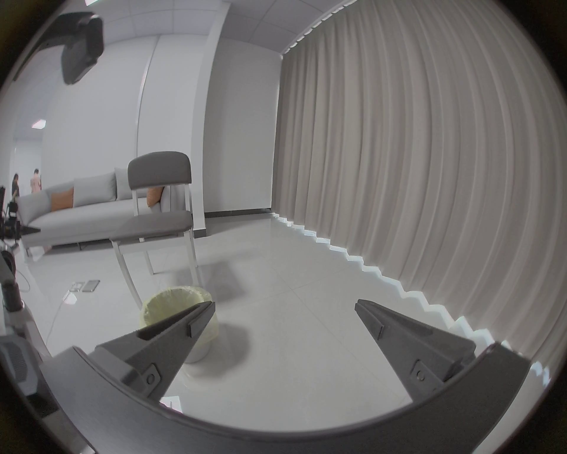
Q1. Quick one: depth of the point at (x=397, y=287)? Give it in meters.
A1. Approx. 0.922 m.

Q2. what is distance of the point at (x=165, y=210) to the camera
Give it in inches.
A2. Approx. 47.0 in.

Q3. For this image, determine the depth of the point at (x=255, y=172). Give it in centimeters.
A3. Approx. 230.5 cm.

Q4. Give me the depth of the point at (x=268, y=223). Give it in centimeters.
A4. Approx. 215.2 cm.

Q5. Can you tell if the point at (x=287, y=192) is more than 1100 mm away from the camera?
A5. Yes.

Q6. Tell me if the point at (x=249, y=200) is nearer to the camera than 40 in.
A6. No.

